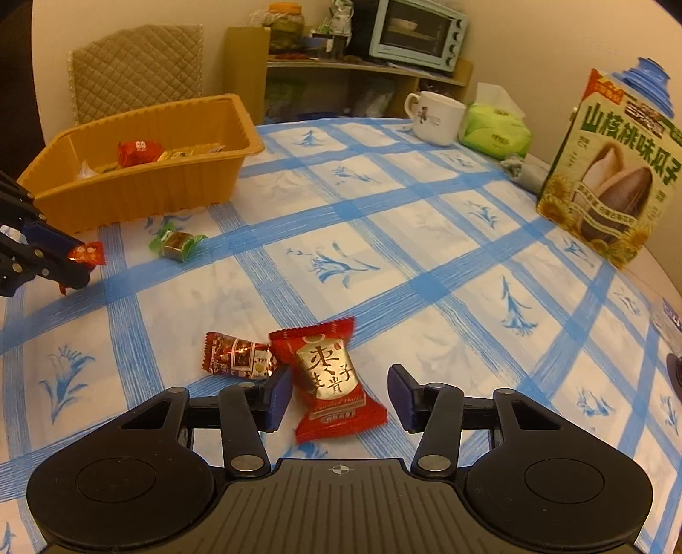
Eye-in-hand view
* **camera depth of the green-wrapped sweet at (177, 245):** 22.5cm
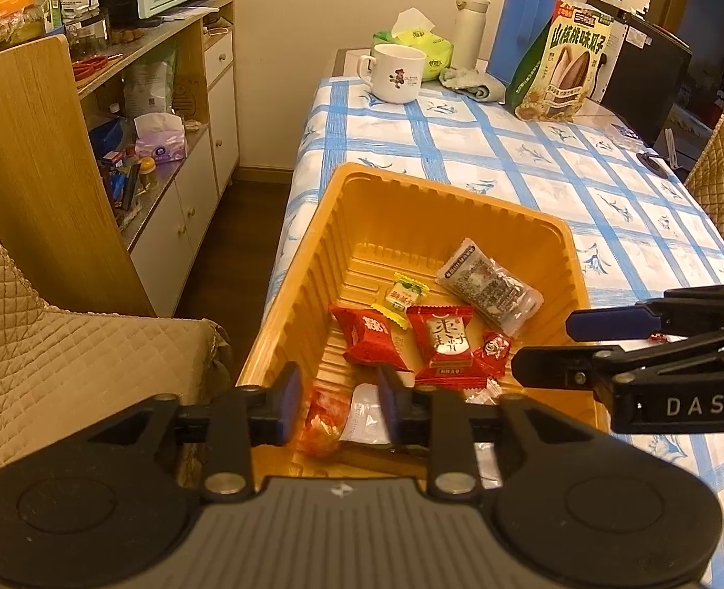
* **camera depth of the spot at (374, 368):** 27.6cm
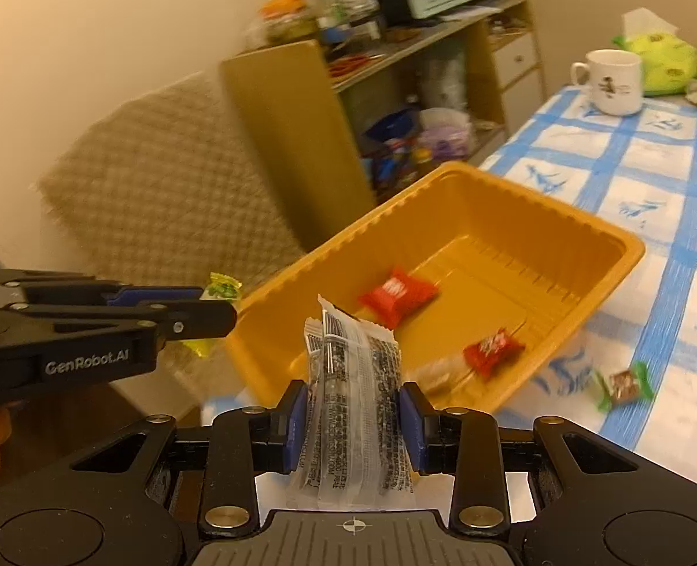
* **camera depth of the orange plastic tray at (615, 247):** 27.3cm
